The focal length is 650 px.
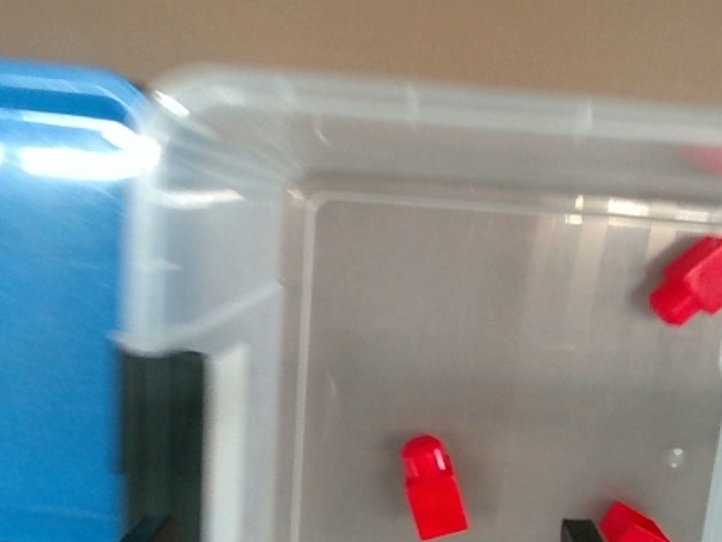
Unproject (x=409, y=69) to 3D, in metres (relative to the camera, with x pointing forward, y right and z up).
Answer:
(0.400, 0.030, 0.121)

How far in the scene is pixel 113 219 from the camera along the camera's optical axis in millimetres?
420

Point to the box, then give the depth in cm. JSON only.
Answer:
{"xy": [421, 108], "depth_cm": 23.1}

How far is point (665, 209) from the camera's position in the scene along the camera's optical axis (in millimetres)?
391

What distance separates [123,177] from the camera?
0.417 meters

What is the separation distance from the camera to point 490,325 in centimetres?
40.6

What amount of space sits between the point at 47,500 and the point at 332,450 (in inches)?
7.70

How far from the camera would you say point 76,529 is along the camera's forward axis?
44.2 cm

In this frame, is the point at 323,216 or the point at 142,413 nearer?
the point at 142,413

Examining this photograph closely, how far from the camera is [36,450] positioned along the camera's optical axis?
0.439 metres

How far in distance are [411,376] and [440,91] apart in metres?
0.222

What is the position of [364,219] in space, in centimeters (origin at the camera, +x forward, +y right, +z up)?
(40.5, 0.3, 3.1)

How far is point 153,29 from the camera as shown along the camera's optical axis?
0.409 meters

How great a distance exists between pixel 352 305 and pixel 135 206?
0.188 metres

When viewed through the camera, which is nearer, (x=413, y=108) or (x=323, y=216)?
(x=413, y=108)

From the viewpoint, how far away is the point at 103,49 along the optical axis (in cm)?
41.2

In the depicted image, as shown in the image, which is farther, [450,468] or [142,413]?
[450,468]

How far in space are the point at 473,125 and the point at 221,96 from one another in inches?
3.50
